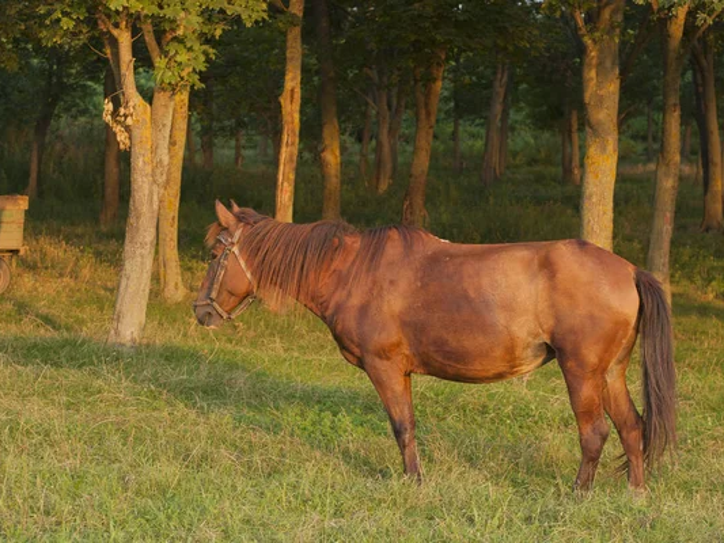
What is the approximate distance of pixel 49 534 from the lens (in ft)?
19.4

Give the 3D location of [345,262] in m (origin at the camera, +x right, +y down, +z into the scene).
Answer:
(-0.12, -0.06, 7.80)

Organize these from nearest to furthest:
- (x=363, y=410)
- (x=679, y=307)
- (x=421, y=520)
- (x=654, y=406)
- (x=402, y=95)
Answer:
(x=421, y=520)
(x=654, y=406)
(x=363, y=410)
(x=679, y=307)
(x=402, y=95)

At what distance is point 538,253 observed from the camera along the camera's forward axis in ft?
24.1

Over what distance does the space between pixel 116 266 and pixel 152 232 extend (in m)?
8.23

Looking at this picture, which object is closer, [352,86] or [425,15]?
[425,15]

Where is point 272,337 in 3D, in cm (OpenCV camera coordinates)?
(-117, 86, 1444)

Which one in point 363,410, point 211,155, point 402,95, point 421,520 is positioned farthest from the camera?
point 211,155

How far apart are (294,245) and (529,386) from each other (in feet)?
14.8

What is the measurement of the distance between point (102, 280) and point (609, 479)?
42.6 feet

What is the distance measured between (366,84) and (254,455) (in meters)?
30.5

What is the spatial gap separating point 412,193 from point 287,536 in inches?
715

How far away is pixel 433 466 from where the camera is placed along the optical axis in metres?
7.88

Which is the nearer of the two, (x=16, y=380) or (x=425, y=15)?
(x=16, y=380)

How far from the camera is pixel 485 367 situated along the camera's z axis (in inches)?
295

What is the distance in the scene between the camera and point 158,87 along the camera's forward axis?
13.4 metres

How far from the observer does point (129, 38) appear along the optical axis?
42.2ft

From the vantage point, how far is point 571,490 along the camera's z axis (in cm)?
732

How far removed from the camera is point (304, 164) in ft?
160

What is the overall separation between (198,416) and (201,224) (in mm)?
19374

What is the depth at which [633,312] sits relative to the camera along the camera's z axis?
7261mm

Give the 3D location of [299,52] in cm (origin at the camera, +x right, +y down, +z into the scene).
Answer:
(-100, -351, 1765)

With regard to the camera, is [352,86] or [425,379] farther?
[352,86]
